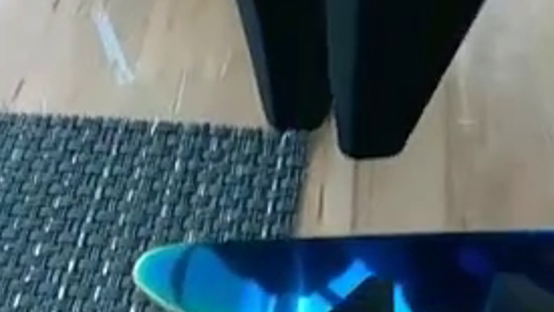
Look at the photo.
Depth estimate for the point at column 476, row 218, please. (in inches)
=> 4.7 in.
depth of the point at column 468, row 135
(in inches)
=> 5.2 in.
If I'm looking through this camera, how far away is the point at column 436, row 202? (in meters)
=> 0.123 m.
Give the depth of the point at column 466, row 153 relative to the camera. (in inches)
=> 5.1 in.
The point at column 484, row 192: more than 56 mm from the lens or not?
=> Yes.
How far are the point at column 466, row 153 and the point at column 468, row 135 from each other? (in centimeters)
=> 0.5 cm.
